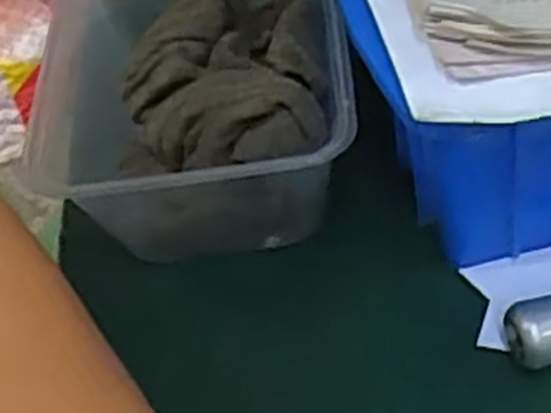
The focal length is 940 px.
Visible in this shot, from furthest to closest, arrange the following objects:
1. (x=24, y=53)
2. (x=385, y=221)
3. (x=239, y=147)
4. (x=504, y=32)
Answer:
(x=24, y=53), (x=385, y=221), (x=239, y=147), (x=504, y=32)

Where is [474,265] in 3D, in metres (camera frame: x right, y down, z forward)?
(0.074, 0.022, 0.345)

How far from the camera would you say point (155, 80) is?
377 mm

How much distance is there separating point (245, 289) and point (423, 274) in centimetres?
6.8

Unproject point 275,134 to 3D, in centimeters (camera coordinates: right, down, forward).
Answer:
(0.0, -2.5, 33.5)

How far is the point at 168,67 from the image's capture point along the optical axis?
372 mm

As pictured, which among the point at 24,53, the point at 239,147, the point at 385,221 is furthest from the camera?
the point at 24,53

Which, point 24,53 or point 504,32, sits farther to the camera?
point 24,53

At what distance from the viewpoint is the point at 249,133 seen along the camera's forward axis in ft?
1.091

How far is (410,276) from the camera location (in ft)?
1.149

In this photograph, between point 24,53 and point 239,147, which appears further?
point 24,53

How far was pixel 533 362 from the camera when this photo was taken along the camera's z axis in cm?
30.0

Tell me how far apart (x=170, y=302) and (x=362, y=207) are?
8.1 cm

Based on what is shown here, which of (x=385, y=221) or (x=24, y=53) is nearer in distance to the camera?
(x=385, y=221)

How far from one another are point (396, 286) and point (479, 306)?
0.108 feet

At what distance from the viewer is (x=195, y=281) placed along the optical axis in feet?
1.223

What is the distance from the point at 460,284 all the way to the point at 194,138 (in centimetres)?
11.0

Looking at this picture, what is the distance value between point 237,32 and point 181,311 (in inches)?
4.43

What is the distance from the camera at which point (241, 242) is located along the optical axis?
367 mm

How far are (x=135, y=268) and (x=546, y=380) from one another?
16.1cm

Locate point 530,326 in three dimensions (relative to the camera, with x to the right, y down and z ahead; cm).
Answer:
(8.2, 4.0, 29.8)

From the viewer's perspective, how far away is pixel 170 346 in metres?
0.354

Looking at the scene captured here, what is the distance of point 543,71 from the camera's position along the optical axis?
26.9 centimetres
